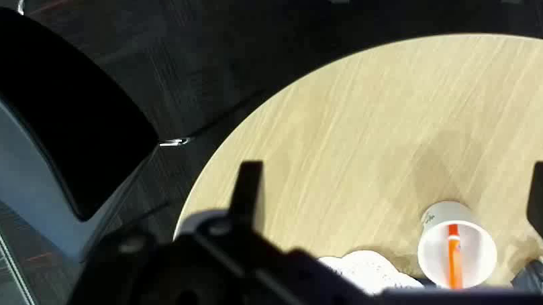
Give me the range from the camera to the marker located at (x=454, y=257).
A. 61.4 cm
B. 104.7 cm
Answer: A.
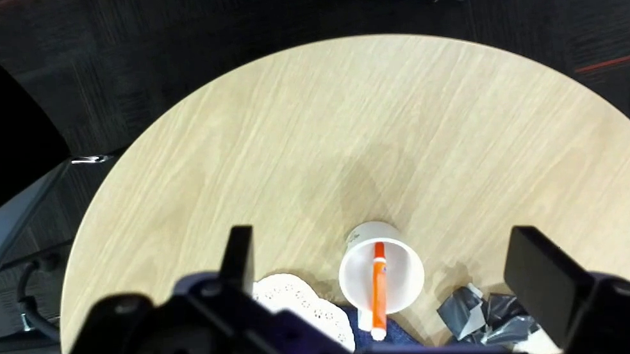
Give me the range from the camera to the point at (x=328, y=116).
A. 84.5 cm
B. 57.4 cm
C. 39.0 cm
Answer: B.
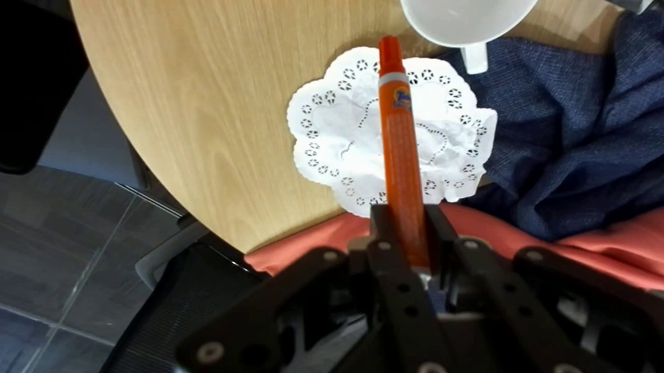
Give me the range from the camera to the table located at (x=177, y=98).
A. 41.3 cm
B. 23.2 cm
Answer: A.
